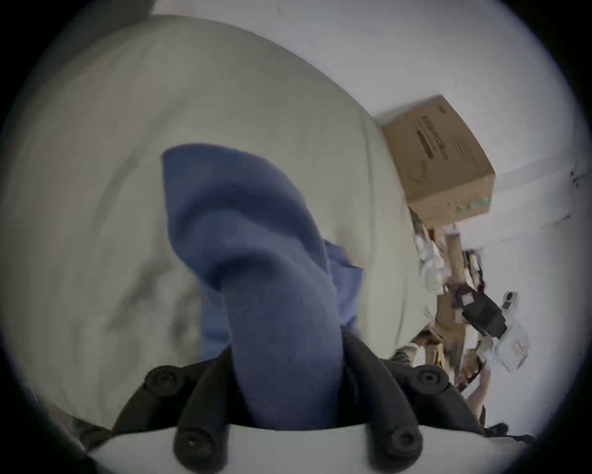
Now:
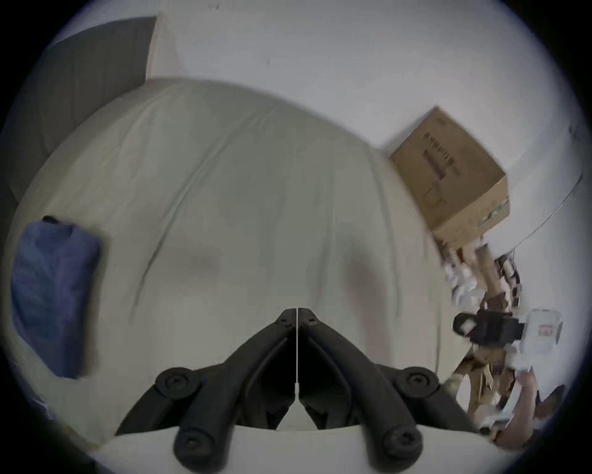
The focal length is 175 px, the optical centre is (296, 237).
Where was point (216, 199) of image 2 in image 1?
[202, 121]
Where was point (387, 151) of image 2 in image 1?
[380, 121]
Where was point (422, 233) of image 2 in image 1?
[400, 202]
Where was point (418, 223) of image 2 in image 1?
[398, 194]
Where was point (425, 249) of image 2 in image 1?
[400, 218]
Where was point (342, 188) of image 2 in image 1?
[330, 138]
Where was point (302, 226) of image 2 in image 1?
[285, 160]
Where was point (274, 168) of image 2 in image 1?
[265, 104]
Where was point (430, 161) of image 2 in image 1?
[421, 140]
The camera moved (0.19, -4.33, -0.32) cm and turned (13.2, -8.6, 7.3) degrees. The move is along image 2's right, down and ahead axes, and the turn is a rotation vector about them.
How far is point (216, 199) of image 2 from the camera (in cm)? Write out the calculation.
Same point in image 1: (202, 121)
Lens distortion: too large to triangulate
Estimated depth ≈ 25.1 cm
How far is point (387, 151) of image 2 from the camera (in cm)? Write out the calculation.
Same point in image 1: (380, 121)
Lens distortion: too large to triangulate
Estimated depth ≈ 95.1 cm
